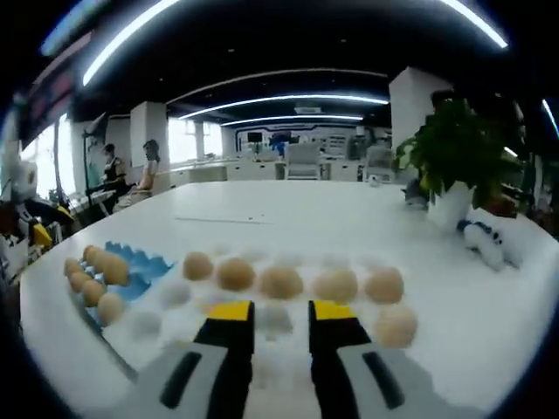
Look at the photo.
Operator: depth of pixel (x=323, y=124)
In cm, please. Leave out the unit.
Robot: 559.6
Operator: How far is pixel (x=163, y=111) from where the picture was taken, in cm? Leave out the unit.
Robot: 331.8
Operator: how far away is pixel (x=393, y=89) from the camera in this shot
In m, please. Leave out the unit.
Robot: 2.465
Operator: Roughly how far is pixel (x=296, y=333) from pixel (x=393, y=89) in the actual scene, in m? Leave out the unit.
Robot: 4.119
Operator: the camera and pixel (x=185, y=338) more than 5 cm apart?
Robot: yes
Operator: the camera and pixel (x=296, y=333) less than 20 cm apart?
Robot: yes
